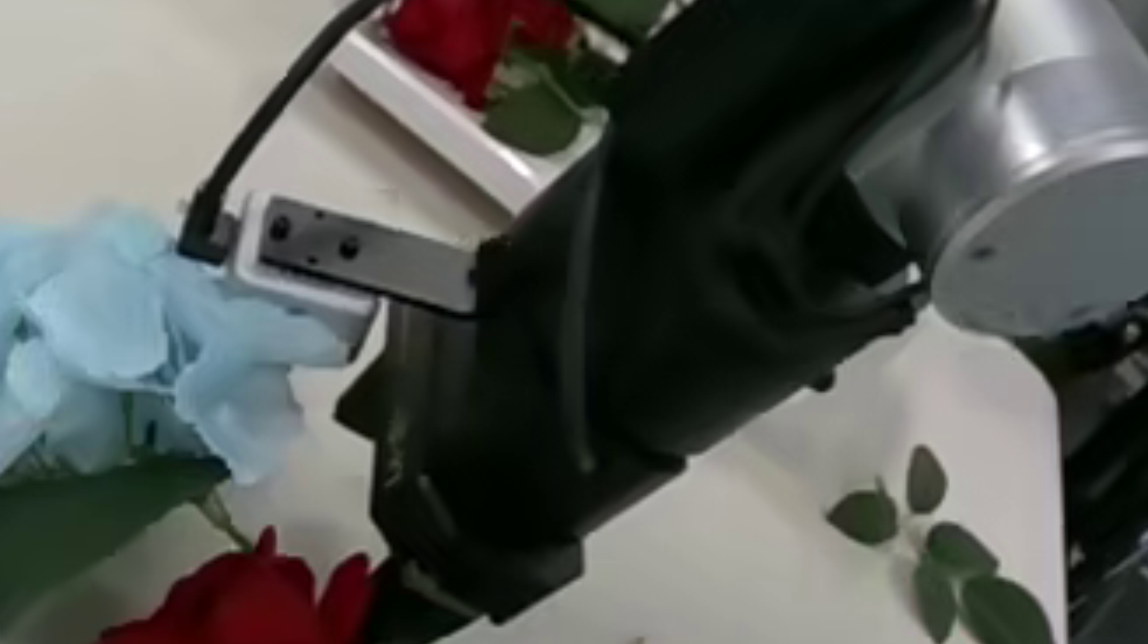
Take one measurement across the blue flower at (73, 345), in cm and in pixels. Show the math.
True size ≈ 7.2 cm
Edge pixels: (49, 227), (100, 471)
Apparent size = √((100 − 49)² + (471 − 227)²) = 249 px
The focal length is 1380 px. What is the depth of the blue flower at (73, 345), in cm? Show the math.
Depth = focal length × true size / apparent size = 1380 × 7.2 / 249 = 39.9 cm
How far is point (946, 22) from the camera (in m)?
0.29
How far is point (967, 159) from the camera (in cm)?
28.6
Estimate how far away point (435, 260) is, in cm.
38.4
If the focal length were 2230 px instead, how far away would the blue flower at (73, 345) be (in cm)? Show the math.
Depth = focal length × true size / apparent size = 2230 × 7.2 / 249 = 64.5 cm
